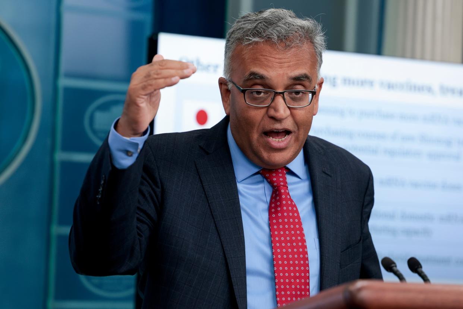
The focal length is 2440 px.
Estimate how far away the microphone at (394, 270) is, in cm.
427.4
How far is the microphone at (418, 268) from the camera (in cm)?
428.7
